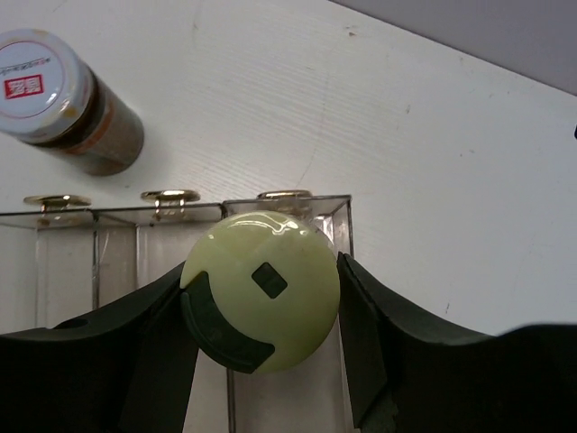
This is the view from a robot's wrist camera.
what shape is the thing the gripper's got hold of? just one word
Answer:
round
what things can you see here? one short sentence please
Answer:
there's a jar with a white lid, a clear divided container and a round pale yellow-green object with dark green marks, all over a white surface.
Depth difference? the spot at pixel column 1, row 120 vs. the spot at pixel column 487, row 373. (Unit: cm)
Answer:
About 14.4 cm
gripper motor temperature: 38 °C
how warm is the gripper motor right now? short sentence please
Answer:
the gripper motor is at 38 °c.
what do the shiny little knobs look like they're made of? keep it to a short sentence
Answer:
they look like gold-coloured metal.
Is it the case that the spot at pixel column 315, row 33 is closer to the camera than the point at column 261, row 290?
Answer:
No
